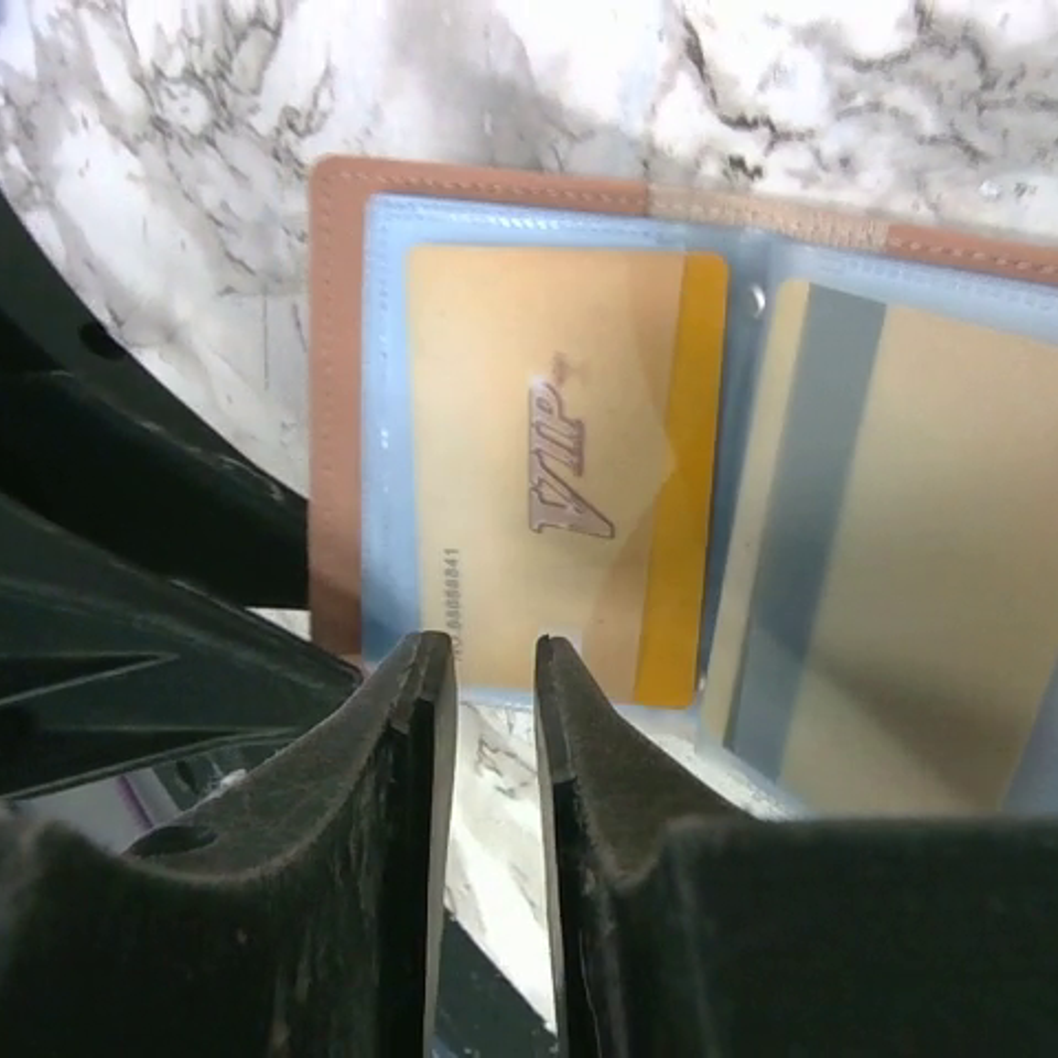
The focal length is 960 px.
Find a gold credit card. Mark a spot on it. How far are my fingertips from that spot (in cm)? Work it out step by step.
Where the fingertips would meet: at (491, 657), depth ≈ 14.9 cm
Gold credit card: at (563, 336), depth ≈ 15.8 cm
Ahead = object depth − fingertip depth = 15.8 − 14.9 = 0.9 cm
Right of the fingertips ≈ 1.2 cm
Down from the fingertips ≈ -5.2 cm
Total distance = √(ahead² + right² + down²) = √(0.9² + 1.2² + (-5.2)²) = 5.4 cm
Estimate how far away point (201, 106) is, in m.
0.277
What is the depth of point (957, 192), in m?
0.131
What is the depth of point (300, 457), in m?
0.287
